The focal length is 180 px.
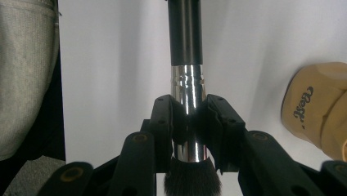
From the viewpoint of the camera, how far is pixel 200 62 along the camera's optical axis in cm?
8.4

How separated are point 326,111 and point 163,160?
0.151 metres

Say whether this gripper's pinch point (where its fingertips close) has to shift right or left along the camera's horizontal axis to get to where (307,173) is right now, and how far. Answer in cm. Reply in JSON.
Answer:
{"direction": "right", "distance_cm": 3.8}

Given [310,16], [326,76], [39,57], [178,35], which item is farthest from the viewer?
[39,57]

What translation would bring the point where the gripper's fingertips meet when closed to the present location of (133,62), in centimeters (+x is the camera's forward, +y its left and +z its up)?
(6.9, 4.9, 4.3)

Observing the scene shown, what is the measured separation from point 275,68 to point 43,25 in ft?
0.858

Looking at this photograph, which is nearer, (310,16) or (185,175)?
(185,175)

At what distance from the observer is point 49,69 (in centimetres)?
22.1

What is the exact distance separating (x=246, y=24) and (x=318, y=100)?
0.094 m

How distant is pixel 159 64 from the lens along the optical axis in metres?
0.183

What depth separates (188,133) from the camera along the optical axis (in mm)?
87

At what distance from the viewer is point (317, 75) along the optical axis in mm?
163

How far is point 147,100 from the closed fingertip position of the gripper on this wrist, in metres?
0.090

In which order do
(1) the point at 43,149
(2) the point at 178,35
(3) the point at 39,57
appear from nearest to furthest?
1. (2) the point at 178,35
2. (3) the point at 39,57
3. (1) the point at 43,149

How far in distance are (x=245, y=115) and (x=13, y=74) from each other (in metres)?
0.271

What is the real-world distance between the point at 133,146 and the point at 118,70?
5.33 inches

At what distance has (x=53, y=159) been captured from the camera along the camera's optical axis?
3.415ft

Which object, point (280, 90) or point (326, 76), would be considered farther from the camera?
point (280, 90)

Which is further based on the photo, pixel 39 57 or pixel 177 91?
pixel 39 57

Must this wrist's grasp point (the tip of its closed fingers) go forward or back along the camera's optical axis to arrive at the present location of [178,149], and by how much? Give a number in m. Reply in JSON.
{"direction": "back", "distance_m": 0.023}

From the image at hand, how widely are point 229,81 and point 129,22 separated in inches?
4.68

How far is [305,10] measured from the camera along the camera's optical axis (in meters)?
0.175

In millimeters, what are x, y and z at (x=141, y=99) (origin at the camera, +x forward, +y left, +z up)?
(193, 35, -1)

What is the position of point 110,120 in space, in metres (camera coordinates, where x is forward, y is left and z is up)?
(0.199, 0.071, -0.025)

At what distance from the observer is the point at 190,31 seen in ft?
0.262

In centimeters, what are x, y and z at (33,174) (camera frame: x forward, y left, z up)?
(105.0, 82.8, -45.6)

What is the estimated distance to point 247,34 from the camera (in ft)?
0.588
